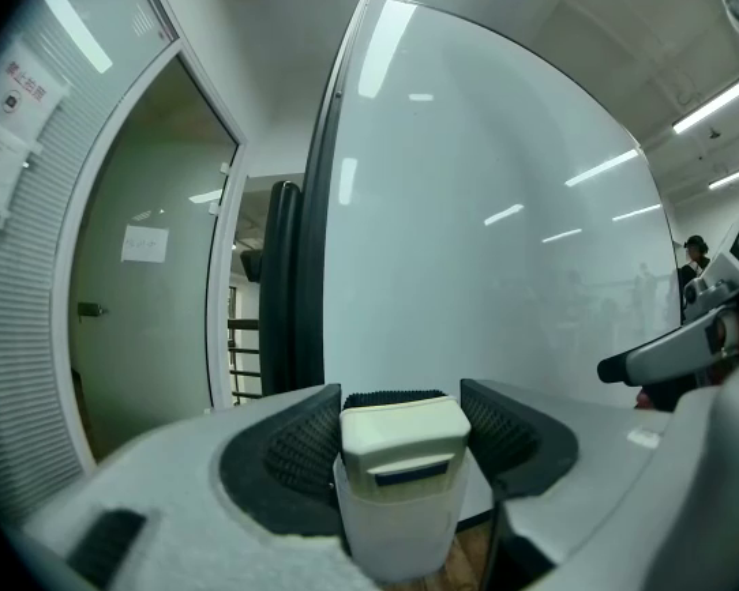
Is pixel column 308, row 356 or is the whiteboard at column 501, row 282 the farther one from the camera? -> I'd go with the whiteboard at column 501, row 282.
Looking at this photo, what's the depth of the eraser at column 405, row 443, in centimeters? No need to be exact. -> The camera is 6 cm from the eraser at column 405, row 443.
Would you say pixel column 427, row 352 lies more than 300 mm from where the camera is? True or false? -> false
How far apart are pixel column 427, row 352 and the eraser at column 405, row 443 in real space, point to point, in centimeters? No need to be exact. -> Roughly 9 cm.
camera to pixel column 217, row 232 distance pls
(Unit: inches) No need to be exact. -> Its depth is about 51 in.
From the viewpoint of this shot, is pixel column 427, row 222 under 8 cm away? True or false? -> false
